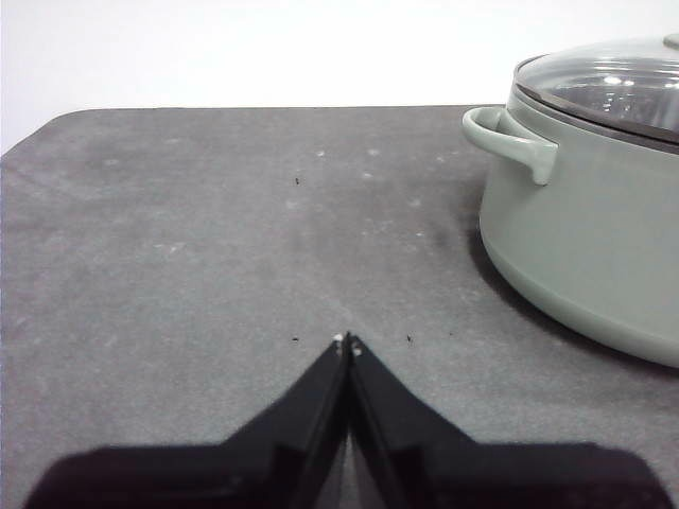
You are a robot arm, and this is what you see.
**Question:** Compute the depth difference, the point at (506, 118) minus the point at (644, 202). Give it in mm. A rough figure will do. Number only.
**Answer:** 71

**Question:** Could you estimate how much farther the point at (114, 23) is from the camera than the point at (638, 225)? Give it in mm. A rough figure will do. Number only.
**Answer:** 423

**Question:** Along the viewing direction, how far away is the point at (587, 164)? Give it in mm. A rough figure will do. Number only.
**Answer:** 253

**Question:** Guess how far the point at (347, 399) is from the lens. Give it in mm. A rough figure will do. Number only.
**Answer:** 114

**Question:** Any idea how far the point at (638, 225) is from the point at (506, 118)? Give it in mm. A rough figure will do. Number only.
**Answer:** 107

